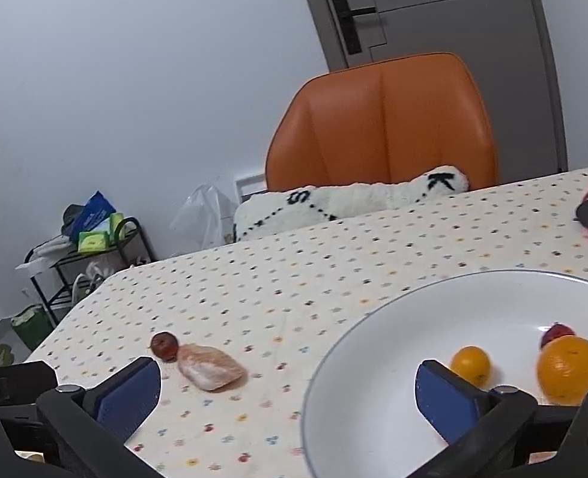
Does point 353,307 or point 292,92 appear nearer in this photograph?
point 353,307

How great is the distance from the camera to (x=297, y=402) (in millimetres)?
291

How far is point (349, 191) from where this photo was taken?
32.01 inches

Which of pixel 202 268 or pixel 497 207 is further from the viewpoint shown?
pixel 202 268

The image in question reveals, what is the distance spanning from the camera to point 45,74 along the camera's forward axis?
1.757 m

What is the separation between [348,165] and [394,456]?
723mm

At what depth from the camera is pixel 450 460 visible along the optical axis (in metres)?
0.065

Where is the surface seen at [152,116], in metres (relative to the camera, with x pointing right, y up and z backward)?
(-0.600, 0.527, -1.797)

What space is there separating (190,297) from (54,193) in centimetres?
189.0

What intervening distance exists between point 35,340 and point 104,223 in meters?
0.722

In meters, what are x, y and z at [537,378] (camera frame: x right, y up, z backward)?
(0.133, -0.074, -0.209)

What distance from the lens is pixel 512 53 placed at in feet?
4.880

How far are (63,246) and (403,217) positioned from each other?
1833 mm

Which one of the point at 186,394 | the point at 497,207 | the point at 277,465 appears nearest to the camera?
the point at 277,465

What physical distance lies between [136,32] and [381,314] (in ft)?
5.852

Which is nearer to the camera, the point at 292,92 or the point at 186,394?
the point at 186,394

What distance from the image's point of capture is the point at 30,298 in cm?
203.2

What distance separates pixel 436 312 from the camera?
28.9cm

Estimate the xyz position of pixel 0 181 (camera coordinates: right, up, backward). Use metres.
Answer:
(-1.570, 0.325, -2.028)

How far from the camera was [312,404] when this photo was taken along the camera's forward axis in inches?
9.19

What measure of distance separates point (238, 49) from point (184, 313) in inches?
56.78

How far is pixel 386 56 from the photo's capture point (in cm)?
157.2

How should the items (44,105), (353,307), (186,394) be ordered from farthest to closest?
1. (44,105)
2. (353,307)
3. (186,394)
